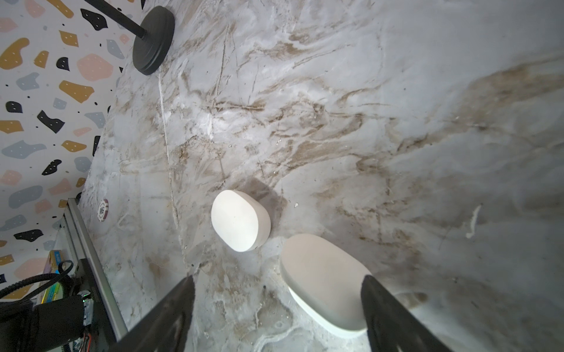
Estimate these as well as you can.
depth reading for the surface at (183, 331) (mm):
84
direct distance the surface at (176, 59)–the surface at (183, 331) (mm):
353
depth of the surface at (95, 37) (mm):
445
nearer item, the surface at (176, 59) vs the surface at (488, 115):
surface at (488, 115)
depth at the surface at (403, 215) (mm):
129
